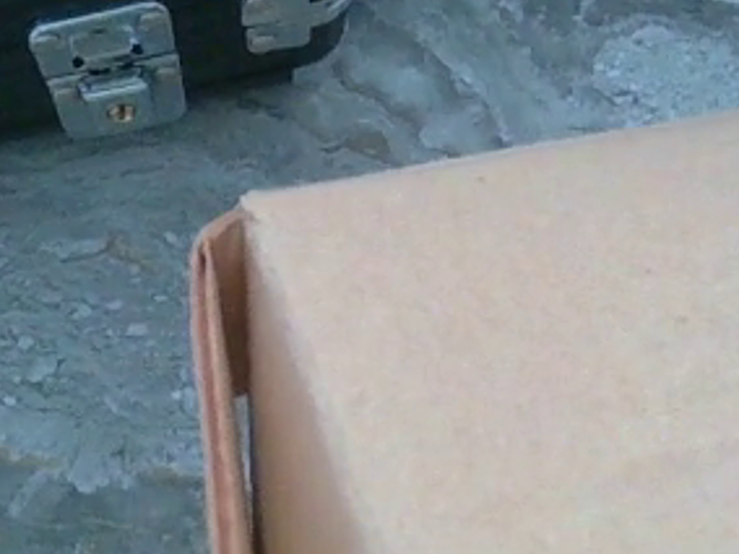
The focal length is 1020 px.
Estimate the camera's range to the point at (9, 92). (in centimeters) 20.2
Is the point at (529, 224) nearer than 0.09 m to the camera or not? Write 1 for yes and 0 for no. 1
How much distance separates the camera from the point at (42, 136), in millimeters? 236
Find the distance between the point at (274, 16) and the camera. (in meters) 0.207
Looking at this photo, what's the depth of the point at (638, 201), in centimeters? 6.4
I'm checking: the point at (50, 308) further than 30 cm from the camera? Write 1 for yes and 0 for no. 0
